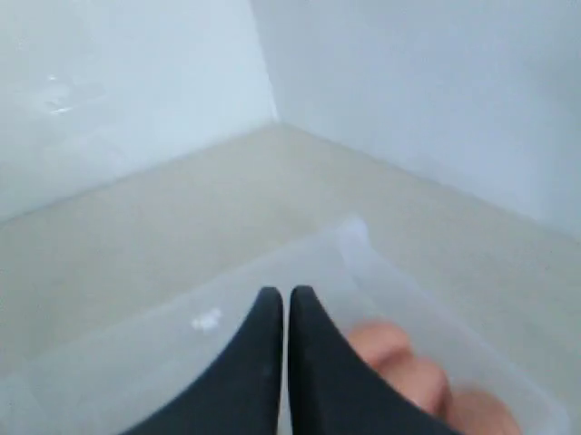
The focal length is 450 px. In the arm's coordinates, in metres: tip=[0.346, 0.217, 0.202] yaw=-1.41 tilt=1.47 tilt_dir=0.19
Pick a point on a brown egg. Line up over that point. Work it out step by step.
Brown egg: at (475, 412)
Going straight down, the gripper lands: below the picture
Error right in the picture: about 0.082 m
Error up in the picture: about 0.088 m
Picture right, in the arm's axes = (cos(yaw), sin(yaw)) = (cos(-1.41), sin(-1.41)) = (0.160, -0.987)
Picture up, in the arm's axes = (-sin(yaw), cos(yaw)) = (0.987, 0.160)
Move = error right * picture right + error up * picture up = 0.082 * (0.160, -0.987) + 0.088 * (0.987, 0.160) = (0.100, -0.067) m
Goal = tip + move = (0.346, 0.217) + (0.100, -0.067) = (0.446, 0.150) m
Length of the move = sqrt(0.100^2 + (-0.067)^2) = 0.120 m
Lined up before moving (within 0.02 m)? 0.120 >= 0.02, so no
